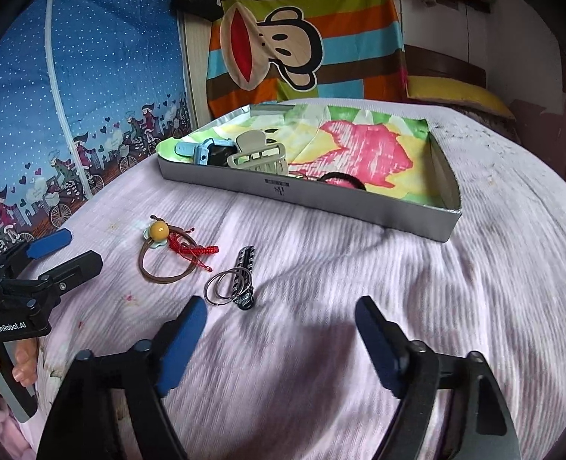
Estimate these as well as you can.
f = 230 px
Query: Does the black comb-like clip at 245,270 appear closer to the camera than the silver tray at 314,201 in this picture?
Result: Yes.
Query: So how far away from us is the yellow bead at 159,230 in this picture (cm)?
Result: 17.7 centimetres.
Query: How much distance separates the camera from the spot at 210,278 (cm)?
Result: 16.0 centimetres.
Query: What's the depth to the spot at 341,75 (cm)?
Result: 118.1 centimetres.
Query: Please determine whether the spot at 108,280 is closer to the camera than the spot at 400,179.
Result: Yes.
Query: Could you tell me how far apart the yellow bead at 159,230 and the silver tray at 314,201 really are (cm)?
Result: 13.9 centimetres.
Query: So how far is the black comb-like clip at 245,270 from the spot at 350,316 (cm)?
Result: 8.1 centimetres.
